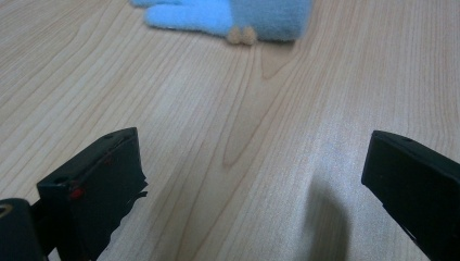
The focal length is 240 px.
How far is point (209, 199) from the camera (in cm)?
10.6
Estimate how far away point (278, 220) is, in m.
0.102
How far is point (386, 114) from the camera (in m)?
0.128
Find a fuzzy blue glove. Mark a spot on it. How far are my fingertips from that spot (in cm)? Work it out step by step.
Where the fingertips would meet: pixel (250, 146), depth: about 11.4 cm
Fuzzy blue glove: pixel (244, 21), depth: about 14.5 cm
Forward = object depth - fingertip depth = 14.5 - 11.4 = 3.1 cm
Right of the fingertips: about -0.1 cm
Down from the fingertips: about -7.5 cm
Straight-line distance = sqrt(forward^2 + right^2 + down^2) = sqrt(3.1^2 + (-0.1)^2 + (-7.5)^2) = 8.1 cm
